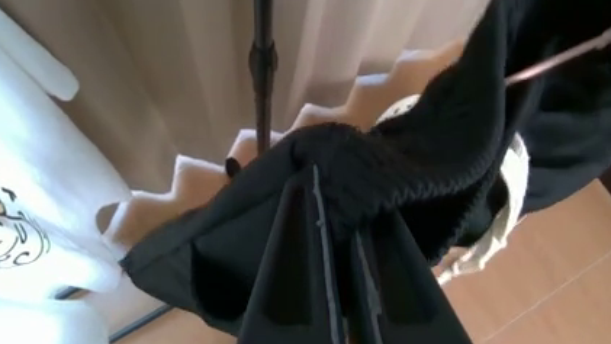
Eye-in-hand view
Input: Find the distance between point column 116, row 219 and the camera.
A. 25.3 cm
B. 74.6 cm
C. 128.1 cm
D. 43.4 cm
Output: C.
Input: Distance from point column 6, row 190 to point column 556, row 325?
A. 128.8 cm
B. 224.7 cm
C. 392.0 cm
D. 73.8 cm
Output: A.
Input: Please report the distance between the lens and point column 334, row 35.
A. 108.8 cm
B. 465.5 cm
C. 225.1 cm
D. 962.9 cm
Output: A.
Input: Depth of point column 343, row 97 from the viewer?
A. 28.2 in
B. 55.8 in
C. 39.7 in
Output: B.
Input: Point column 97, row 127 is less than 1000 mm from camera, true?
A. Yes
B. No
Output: A.
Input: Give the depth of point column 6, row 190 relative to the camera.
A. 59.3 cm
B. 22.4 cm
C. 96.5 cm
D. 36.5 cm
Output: A.
